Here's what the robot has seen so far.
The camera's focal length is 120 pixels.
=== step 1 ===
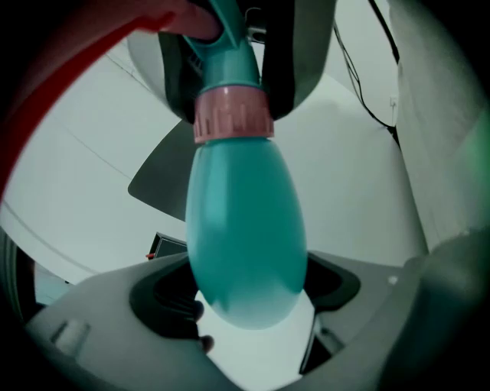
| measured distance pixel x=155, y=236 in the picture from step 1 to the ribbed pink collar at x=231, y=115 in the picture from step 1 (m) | 0.39 |
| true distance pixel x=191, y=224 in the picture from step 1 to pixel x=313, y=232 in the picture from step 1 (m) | 0.19 |
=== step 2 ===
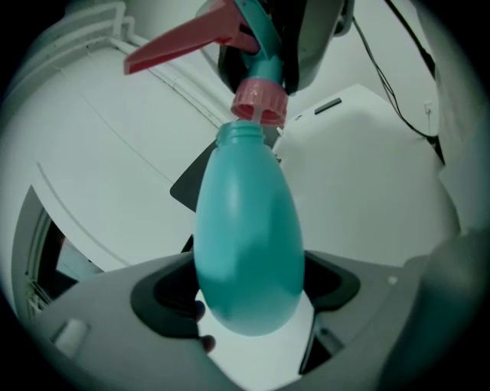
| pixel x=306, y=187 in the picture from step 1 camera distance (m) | 0.22 |
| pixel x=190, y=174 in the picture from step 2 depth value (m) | 0.36 |
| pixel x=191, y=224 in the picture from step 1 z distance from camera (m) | 0.06 |
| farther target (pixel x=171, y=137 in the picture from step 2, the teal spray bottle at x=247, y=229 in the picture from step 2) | pixel x=171, y=137 in the picture from step 2 |
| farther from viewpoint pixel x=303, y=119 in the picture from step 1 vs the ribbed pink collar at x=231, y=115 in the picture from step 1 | pixel x=303, y=119 in the picture from step 1 |
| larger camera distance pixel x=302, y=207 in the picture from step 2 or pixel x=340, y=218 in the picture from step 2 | pixel x=302, y=207 in the picture from step 2 |
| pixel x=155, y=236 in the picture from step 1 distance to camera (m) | 0.28 |
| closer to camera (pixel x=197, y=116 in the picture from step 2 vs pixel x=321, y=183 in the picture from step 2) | pixel x=321, y=183 in the picture from step 2 |
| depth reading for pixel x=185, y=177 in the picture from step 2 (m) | 0.35 |
